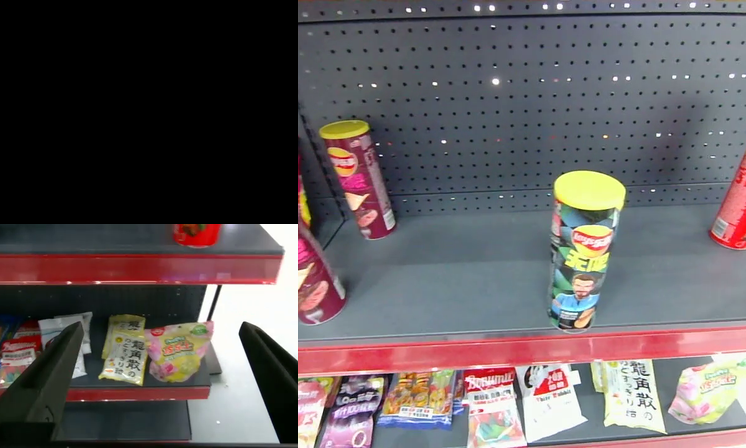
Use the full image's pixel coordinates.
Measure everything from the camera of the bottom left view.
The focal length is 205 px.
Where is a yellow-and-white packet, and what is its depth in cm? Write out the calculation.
Location: (127, 348)
Opposite edges: (109, 355), (145, 361)
Size in pixels = sqrt((145 - 109)**2 + (361 - 355)**2) = 36 px
Actual size ~ 11.7 cm
Distance = focal length * actual size / size in pixels = 205 * 11.7 / 36 = 66.6 cm
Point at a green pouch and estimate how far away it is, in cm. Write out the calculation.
Location: (179, 351)
Opposite edges: (149, 356), (207, 350)
Size in pixels = sqrt((207 - 149)**2 + (356 - 350)**2) = 58 px
Actual size ~ 15.7 cm
Distance = focal length * actual size / size in pixels = 205 * 15.7 / 58 = 55.5 cm
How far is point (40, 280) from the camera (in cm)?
27.8
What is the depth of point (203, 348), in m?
0.545
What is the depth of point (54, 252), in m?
0.267
